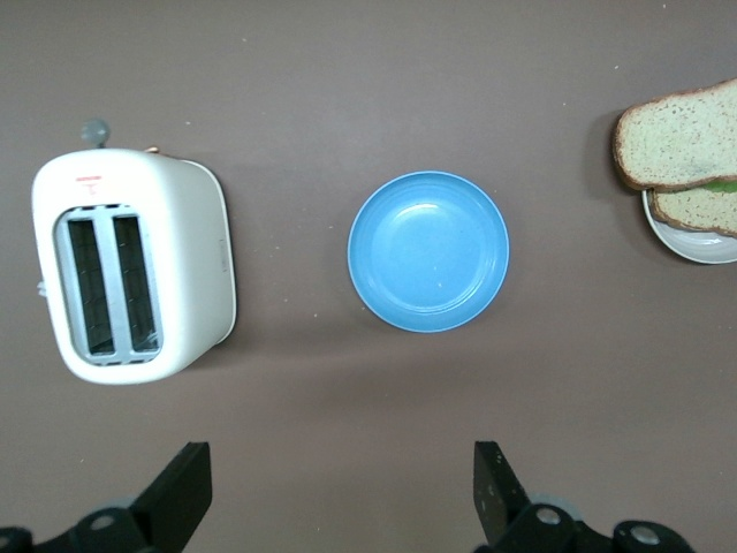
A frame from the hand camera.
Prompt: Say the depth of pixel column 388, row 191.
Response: 0.544 m, roughly.

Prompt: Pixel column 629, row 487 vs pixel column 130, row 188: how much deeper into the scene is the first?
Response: Close to 0.223 m.

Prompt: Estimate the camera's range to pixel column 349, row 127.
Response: It's about 0.548 m away.

